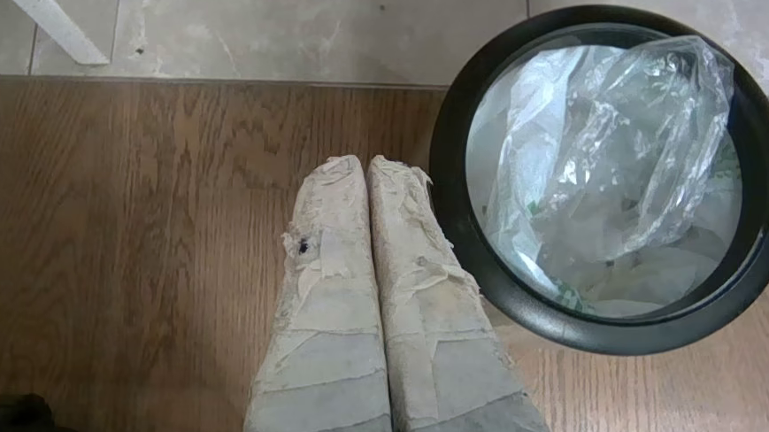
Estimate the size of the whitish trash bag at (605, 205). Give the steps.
Physical size ≈ 16.4 cm
Edge pixels: (594, 46), (613, 315)
Size in the image = √((613 - 594)² + (315 - 46)²) = 270 px
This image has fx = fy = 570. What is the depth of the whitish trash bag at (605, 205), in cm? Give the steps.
Depth = focal length × physical size / size in the image = 570 × 16.4 / 270 = 34.6 cm
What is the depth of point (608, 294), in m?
0.354
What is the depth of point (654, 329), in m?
0.335
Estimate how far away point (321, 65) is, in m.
0.693
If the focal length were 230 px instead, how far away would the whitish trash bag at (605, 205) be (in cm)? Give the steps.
Depth = focal length × physical size / size in the image = 230 × 16.4 / 270 = 14.0 cm
